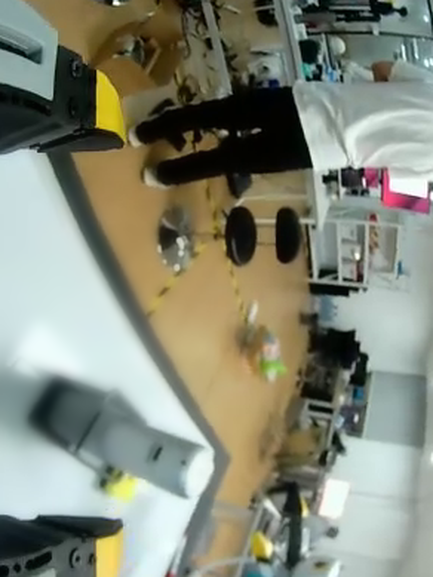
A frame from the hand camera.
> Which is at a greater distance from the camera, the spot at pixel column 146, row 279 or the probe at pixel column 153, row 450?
The spot at pixel column 146, row 279
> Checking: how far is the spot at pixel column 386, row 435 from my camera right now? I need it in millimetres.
4358 mm
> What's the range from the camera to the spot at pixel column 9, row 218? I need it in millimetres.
256 mm
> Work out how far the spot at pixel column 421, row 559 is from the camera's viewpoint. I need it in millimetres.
2241 mm
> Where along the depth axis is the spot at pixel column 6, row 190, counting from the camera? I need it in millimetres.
248 mm
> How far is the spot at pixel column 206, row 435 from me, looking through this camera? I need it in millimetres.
640 mm
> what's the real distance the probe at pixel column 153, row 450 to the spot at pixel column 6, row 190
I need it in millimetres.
277 mm
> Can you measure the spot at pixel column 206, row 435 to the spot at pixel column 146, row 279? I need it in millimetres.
1108 mm
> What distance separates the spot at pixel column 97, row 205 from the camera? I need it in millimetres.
1298 mm
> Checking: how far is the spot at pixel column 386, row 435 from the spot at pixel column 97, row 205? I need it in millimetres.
5387 mm
